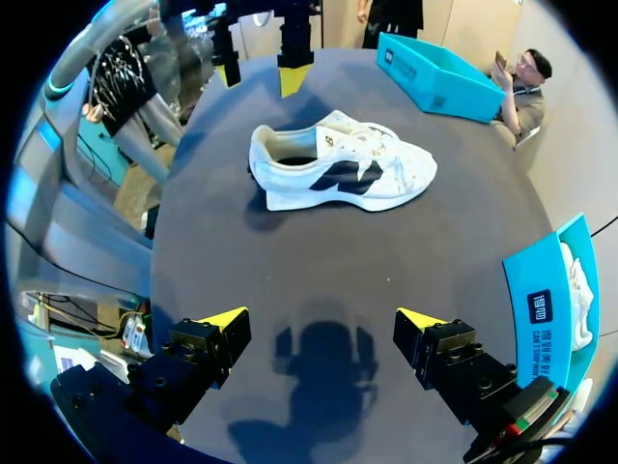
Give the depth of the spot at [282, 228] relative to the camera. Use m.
That's 0.298 m.
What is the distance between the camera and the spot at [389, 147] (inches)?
9.4 in.
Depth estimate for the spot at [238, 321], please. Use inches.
Its depth is about 3.5 in.
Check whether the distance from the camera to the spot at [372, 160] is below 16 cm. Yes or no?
No.
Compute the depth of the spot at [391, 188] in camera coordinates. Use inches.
It's 10.8 in away.
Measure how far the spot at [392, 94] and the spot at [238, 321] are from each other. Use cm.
They're about 61.4 cm apart.
